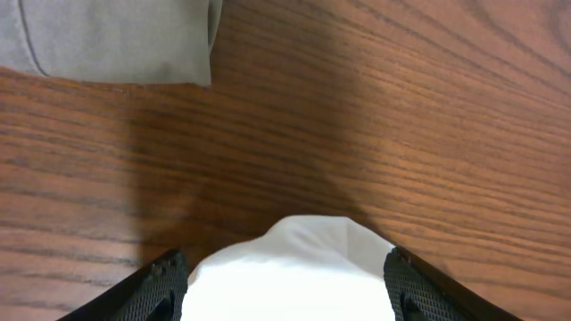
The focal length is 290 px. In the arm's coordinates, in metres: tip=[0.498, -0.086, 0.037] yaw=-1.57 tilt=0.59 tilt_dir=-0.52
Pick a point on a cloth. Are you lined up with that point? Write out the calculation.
Cloth: at (300, 275)
Going straight down, the gripper lands at: (257, 237)
Offset right in the picture ≈ 0.020 m
Offset up in the picture ≈ -0.019 m
Picture right, in the arm's axes = (cos(yaw), sin(yaw)) = (cos(-1.57), sin(-1.57)) = (0.001, -1.000)
Picture up, in the arm's axes = (-sin(yaw), cos(yaw)) = (1.000, 0.001)
Move = offset right × picture right + offset up × picture up = 0.020 × (0.001, -1.000) + (-0.019) × (1.000, 0.001) = (-0.019, -0.020) m
Goal = tip + move = (0.498, -0.086) + (-0.019, -0.020) = (0.479, -0.106) m
Distance to move = √((-0.019)² + (-0.020)²) = 0.028 m
Lined up (within 0.02 m)? 0.028 ≥ 0.02, so no
